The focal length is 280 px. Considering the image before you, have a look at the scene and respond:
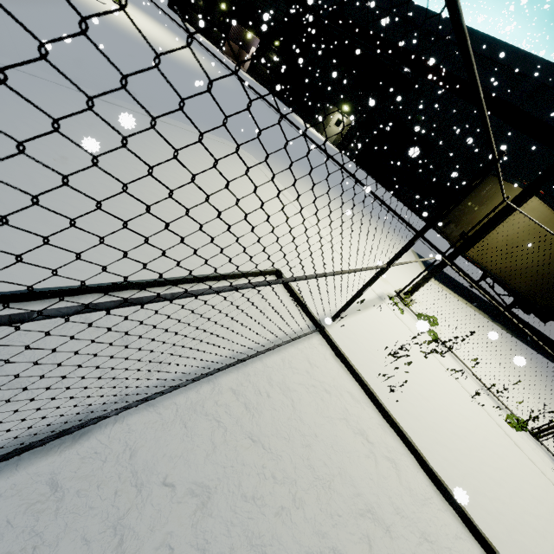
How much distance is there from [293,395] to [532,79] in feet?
82.2

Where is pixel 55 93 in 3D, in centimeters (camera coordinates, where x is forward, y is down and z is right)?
(494, -328, -394)

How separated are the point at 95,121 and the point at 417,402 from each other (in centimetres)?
713

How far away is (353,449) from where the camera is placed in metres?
3.10

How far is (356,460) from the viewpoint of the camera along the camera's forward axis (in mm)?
3029

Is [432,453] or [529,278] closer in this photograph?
[432,453]

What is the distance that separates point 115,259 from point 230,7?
147 ft

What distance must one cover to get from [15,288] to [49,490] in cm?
154

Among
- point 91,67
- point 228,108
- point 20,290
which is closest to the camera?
point 20,290

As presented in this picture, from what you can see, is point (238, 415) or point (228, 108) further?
point (228, 108)

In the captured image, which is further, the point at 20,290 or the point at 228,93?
the point at 228,93

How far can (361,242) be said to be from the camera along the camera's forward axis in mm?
9359

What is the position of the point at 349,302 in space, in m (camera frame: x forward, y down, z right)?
(4.09, 0.38, 1.07)

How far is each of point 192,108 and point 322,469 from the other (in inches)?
446

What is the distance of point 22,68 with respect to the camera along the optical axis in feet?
15.9

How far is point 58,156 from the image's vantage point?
373 centimetres

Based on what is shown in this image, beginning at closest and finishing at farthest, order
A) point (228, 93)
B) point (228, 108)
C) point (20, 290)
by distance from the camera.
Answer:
point (20, 290) → point (228, 108) → point (228, 93)

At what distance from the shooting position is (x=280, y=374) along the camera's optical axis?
3309mm

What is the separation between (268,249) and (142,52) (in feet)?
43.0

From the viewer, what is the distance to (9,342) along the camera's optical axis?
2119mm

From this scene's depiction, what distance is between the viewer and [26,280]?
2.37m

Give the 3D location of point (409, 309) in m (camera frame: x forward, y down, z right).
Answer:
(7.03, 0.82, 3.35)

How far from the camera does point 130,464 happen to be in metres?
2.00
